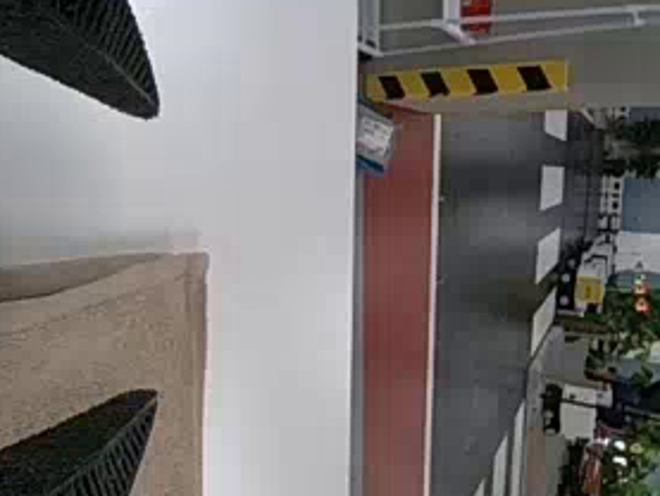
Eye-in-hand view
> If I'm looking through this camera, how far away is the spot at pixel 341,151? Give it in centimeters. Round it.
Approx. 49 centimeters.
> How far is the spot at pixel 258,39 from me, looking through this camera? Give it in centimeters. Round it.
Approx. 39 centimeters.
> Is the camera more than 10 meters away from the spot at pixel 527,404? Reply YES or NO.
NO.
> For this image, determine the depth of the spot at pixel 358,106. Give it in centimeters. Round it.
Approx. 199 centimeters.
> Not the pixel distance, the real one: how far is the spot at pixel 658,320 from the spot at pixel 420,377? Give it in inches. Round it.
Approx. 267 inches.
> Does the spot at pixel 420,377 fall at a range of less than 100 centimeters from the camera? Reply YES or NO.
NO.
